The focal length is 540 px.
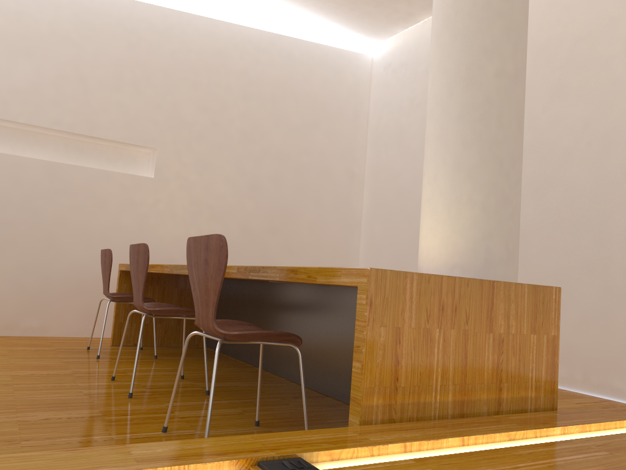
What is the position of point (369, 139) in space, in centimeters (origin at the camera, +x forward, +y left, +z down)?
(587, -61, -104)

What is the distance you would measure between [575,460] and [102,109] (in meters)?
4.38

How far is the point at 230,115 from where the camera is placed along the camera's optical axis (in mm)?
5112

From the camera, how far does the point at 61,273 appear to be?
432 cm

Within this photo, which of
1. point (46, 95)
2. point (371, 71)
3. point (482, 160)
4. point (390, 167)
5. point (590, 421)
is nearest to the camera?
point (590, 421)

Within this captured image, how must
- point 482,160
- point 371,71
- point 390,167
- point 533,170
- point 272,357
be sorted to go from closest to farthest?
point 482,160 < point 272,357 < point 533,170 < point 390,167 < point 371,71

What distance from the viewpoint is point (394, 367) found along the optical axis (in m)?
1.38

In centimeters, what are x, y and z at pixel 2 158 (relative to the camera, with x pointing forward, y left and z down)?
(415, 238, -58)

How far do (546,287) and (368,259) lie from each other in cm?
395

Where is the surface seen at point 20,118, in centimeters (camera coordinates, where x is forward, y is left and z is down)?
(422, 228, -91)

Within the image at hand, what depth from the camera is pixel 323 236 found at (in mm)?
5577

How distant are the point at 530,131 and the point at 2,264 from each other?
13.5 ft

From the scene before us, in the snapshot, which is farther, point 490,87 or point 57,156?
point 57,156

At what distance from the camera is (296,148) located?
17.9ft

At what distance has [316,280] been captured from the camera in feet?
5.15

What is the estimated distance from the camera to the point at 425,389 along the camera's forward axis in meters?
1.43

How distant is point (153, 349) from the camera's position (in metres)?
3.98

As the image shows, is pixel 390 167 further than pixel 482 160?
Yes

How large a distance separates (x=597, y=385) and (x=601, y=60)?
6.98 feet

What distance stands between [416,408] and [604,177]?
279 centimetres

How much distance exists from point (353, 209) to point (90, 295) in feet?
8.97

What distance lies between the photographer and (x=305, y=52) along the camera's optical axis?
556 cm

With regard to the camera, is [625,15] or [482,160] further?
[625,15]
